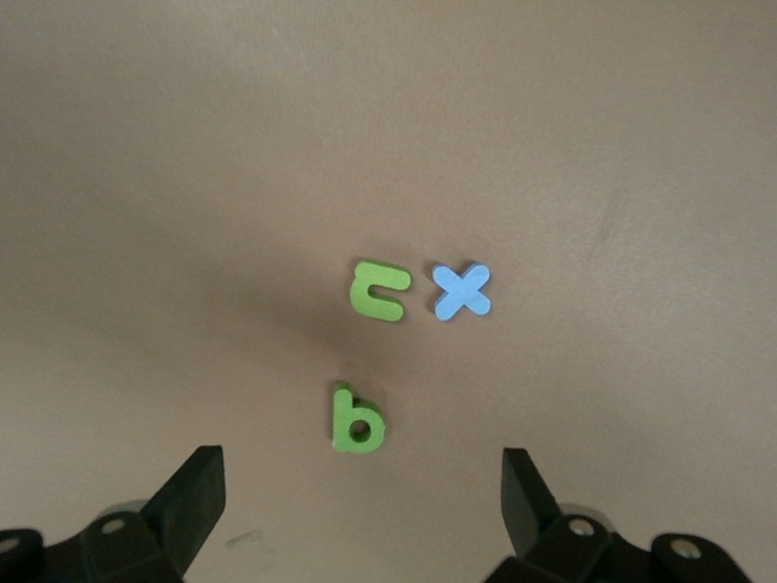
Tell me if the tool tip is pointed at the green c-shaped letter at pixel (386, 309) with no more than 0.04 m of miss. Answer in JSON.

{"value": false}

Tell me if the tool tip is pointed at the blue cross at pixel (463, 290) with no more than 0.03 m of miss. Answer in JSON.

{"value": false}

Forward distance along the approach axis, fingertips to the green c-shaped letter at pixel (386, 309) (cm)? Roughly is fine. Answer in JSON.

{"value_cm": 5}

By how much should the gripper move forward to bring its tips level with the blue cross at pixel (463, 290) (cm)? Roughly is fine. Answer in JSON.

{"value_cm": 5}

